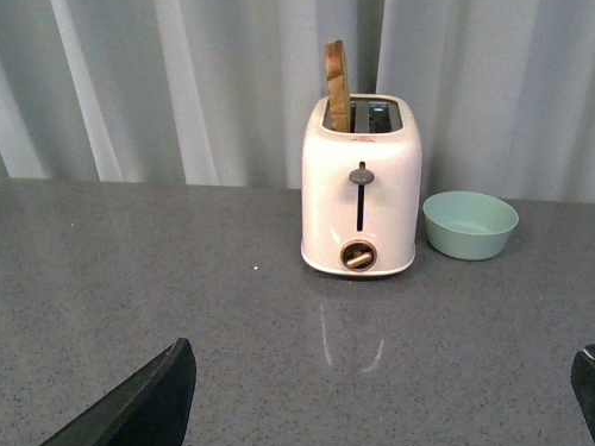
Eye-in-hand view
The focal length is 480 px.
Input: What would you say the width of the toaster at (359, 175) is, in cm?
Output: 12.2 cm
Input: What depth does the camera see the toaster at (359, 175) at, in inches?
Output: 17.6 in
